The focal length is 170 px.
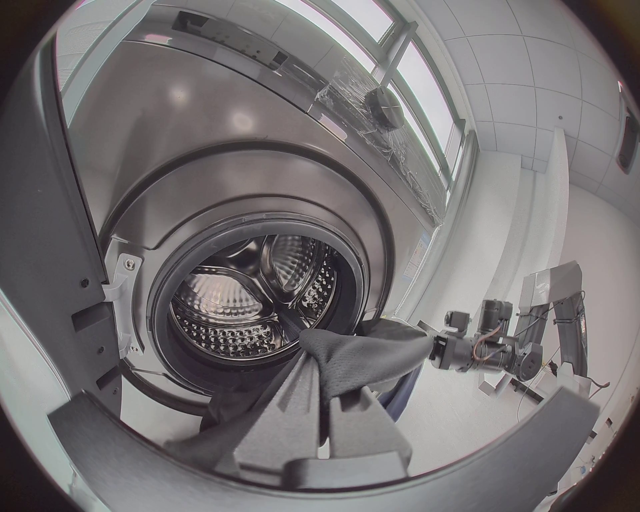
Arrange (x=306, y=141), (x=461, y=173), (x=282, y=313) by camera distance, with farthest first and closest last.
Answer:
1. (x=461, y=173)
2. (x=282, y=313)
3. (x=306, y=141)

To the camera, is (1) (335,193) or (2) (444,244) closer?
(1) (335,193)

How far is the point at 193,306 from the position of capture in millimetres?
409

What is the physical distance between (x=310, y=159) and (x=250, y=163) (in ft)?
0.20

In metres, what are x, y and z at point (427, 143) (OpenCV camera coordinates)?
(1.114, -1.158, 1.396)

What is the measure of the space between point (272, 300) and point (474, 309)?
228.5 centimetres

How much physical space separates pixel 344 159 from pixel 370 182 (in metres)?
0.05

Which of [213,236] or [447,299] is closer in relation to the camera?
[213,236]

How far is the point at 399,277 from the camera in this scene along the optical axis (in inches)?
13.54

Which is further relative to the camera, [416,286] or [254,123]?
[416,286]

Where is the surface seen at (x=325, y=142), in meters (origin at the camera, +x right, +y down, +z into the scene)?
(0.007, -0.119, 0.161)

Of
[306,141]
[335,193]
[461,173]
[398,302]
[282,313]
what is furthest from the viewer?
[461,173]

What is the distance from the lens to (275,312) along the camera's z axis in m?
0.58

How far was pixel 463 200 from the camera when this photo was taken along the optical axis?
1.76 metres

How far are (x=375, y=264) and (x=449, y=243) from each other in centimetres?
224.0

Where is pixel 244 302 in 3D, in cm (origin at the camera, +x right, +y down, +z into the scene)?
(-23.4, 14.7, 50.6)

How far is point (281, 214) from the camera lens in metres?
0.17

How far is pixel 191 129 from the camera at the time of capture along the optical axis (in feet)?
0.33

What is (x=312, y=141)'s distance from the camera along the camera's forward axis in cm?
15.5

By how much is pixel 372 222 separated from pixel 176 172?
245mm

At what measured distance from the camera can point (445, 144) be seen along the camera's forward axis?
1572mm

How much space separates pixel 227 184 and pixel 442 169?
238.7 cm

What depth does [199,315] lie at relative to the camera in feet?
1.37
